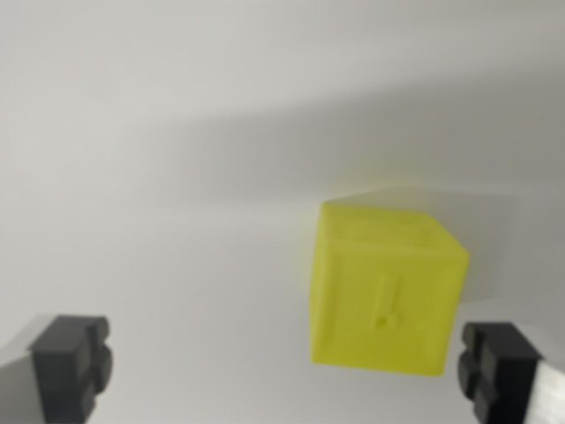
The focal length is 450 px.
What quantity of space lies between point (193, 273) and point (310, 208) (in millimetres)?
67

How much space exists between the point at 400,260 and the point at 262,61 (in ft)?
0.34

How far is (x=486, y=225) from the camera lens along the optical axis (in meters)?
0.21

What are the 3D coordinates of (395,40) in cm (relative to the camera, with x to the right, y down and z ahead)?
(4.5, -7.4, 19.1)

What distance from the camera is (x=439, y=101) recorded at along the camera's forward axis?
19.8 centimetres

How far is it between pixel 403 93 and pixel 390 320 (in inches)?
3.86

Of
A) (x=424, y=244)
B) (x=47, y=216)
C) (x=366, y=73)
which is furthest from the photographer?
(x=47, y=216)

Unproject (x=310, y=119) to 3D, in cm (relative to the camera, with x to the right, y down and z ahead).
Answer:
(0.9, -4.2, 20.1)

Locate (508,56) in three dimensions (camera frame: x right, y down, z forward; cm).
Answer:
(9.4, -6.7, 19.3)

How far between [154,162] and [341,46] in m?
0.10

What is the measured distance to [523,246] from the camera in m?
0.22

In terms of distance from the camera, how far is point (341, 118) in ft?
0.66

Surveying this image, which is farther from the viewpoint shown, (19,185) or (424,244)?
(19,185)

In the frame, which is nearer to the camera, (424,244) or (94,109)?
(424,244)

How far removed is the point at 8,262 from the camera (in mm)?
223

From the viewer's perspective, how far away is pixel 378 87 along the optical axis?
19.7cm

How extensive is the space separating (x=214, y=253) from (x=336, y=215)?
0.07 meters

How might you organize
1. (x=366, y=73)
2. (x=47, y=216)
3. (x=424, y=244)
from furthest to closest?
(x=47, y=216) > (x=366, y=73) > (x=424, y=244)

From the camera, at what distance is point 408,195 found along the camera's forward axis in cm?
21.1

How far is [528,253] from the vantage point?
219 mm

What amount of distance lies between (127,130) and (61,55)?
4.1 cm

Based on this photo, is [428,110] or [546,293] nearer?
[428,110]

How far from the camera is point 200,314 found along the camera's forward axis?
0.23m
